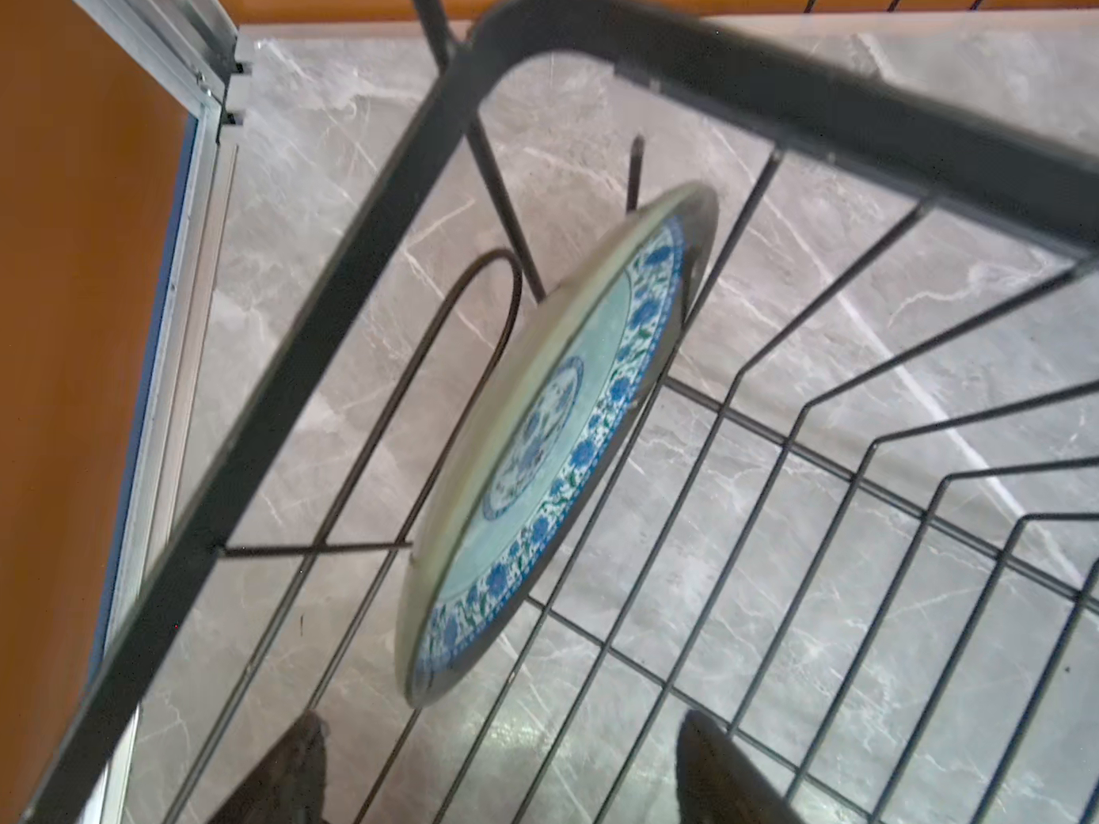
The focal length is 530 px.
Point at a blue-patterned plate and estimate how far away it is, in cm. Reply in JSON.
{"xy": [508, 447], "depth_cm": 9.3}
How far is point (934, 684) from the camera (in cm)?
20.7
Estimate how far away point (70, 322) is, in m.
0.28
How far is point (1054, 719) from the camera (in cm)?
20.0
